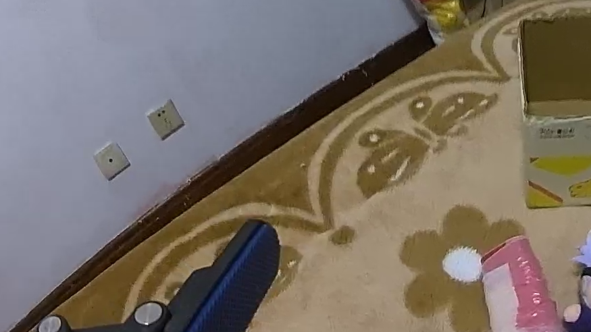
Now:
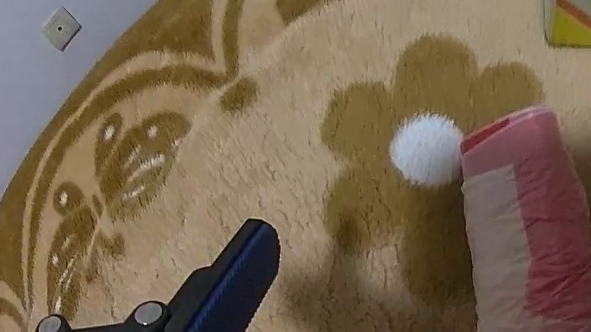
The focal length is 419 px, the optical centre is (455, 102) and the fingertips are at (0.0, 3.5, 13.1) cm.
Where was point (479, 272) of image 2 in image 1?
[492, 315]
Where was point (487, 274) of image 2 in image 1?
[496, 315]
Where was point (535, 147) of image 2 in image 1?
[518, 254]
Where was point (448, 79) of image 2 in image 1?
[472, 228]
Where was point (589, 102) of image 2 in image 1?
[551, 235]
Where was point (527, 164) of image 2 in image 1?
[515, 262]
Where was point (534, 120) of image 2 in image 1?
[517, 242]
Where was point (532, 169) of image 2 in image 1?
[517, 264]
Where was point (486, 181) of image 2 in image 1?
[494, 273]
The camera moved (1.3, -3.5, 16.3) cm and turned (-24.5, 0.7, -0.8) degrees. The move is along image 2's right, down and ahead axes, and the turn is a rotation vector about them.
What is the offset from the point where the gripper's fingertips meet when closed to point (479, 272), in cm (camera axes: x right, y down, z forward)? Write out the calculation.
In image 1: (492, 315)
Lens distortion: too large to triangulate
Estimated depth ≈ 14.1 cm
Right of the camera ≈ 0.8 cm
Down from the camera ≈ 6.1 cm
Offset = (right, down, depth) − fingertips = (0.8, 6.1, 14.1) − (0.0, 3.5, 13.1) = (0.8, 2.6, 1.0) cm
Is that point where the fingertips would close? no
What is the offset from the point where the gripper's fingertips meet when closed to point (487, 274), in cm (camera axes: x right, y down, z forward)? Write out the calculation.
In image 1: (496, 315)
Lens distortion: too large to triangulate
Estimated depth ≈ 13.8 cm
Right of the camera ≈ 1.1 cm
Down from the camera ≈ 6.1 cm
Offset = (right, down, depth) − fingertips = (1.1, 6.1, 13.8) − (0.0, 3.5, 13.1) = (1.1, 2.6, 0.7) cm
Is that point where the fingertips would close? no
